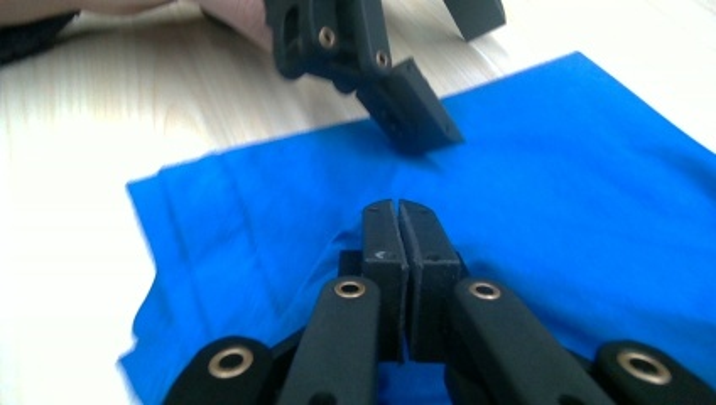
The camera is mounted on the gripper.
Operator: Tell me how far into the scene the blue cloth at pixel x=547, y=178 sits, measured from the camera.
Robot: It's roughly 148mm from the lens.
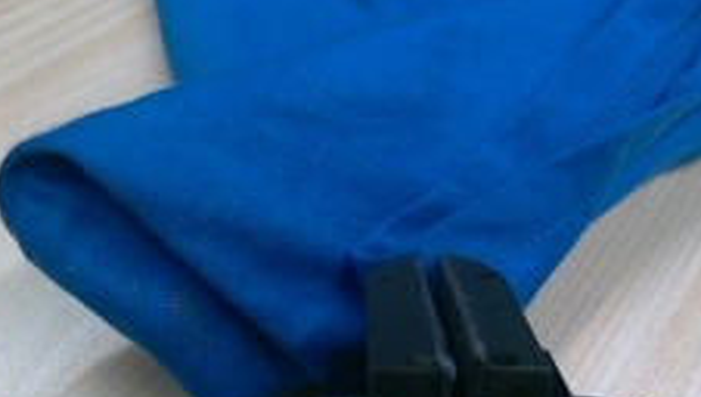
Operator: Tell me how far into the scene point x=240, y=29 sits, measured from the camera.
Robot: It's roughly 177mm from the lens.
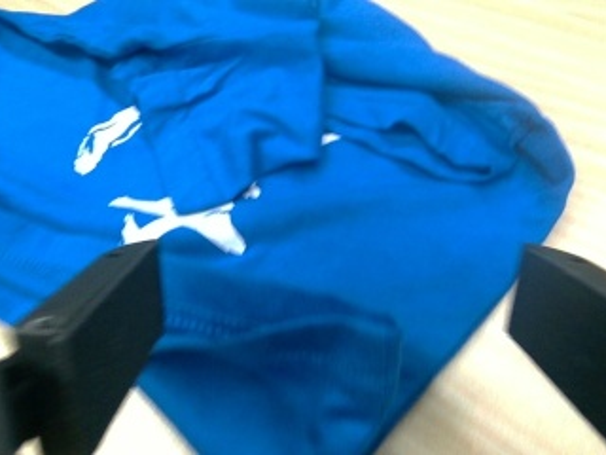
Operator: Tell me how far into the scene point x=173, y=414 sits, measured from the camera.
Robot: It's roughly 124mm from the lens.
